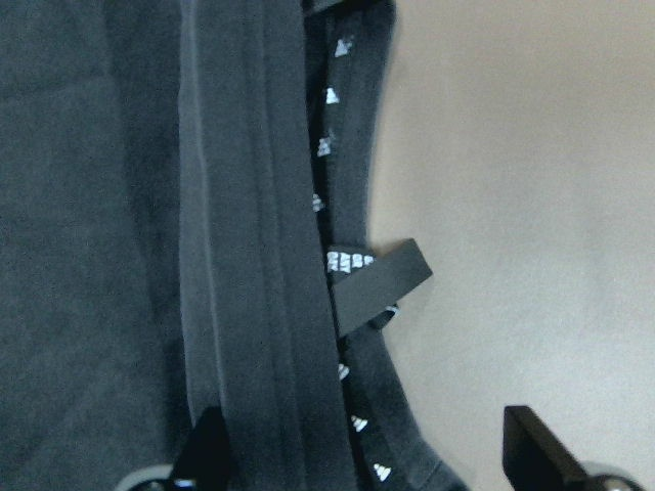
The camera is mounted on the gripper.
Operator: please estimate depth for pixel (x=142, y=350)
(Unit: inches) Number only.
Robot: 7.0
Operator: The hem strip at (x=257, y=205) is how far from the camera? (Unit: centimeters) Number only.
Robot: 15.2
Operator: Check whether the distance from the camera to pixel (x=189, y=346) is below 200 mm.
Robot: Yes
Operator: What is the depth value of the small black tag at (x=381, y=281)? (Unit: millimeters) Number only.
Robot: 185
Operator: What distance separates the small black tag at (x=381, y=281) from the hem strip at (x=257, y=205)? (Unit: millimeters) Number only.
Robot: 61
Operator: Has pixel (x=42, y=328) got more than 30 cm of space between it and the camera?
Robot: No
